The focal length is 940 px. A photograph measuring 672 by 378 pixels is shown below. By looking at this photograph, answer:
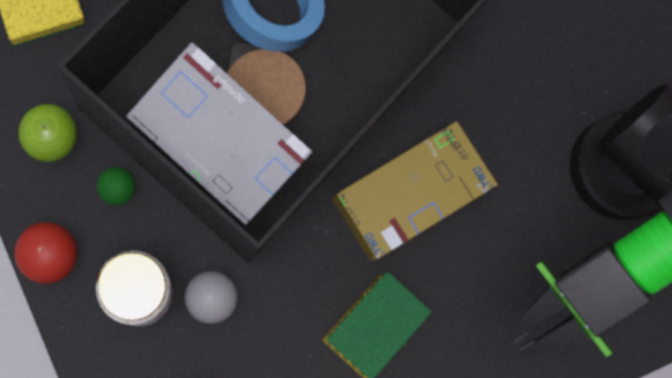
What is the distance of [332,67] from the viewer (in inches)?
43.05

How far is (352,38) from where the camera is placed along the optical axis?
110.3 centimetres

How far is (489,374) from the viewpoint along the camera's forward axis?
1066mm

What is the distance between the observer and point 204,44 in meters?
1.07

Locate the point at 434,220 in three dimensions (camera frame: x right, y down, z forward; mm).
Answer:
(107, 35, 1046)

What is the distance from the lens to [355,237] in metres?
1.07

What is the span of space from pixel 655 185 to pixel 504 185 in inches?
6.70

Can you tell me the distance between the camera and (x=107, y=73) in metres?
1.02

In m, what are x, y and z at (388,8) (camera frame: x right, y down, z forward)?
(0.061, -0.211, 1.115)

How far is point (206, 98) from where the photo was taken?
939mm

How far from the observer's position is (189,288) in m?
0.99
